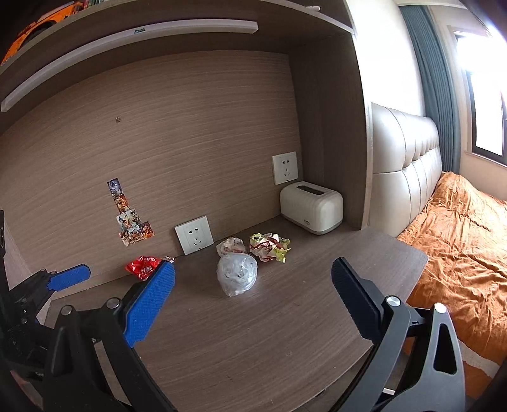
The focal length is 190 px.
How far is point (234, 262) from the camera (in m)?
0.362
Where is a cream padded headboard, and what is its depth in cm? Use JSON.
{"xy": [407, 162], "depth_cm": 66.3}
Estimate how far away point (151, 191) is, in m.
0.400
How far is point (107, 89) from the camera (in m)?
0.270
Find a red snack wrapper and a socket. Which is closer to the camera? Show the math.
Red snack wrapper: at (143, 266), depth: about 36.5 cm
Socket: at (194, 234), depth: about 47.3 cm
Comparison: 36.5 < 47.3
Closer: red snack wrapper
